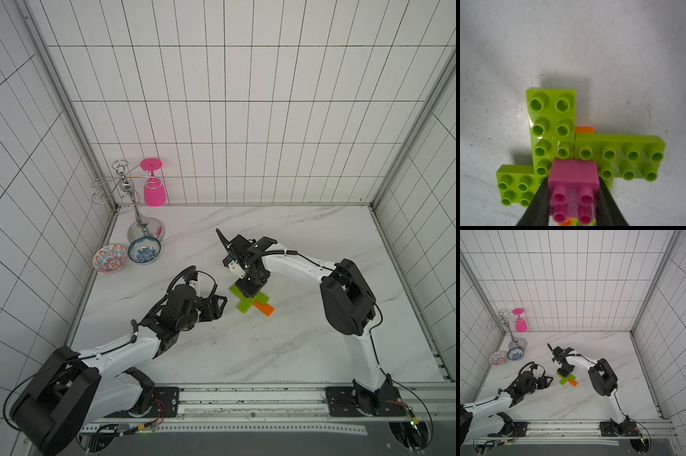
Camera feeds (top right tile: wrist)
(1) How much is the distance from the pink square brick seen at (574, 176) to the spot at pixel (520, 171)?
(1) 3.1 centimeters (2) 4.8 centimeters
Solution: (2)
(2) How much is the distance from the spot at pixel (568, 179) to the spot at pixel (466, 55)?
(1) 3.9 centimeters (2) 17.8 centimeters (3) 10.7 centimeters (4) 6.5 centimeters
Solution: (3)
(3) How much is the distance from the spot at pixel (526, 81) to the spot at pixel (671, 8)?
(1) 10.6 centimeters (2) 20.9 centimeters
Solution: (1)
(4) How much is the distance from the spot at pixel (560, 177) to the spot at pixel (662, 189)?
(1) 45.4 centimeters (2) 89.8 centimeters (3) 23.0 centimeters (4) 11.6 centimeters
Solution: (4)
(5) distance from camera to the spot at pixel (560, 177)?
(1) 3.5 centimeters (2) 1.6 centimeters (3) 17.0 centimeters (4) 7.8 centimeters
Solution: (4)
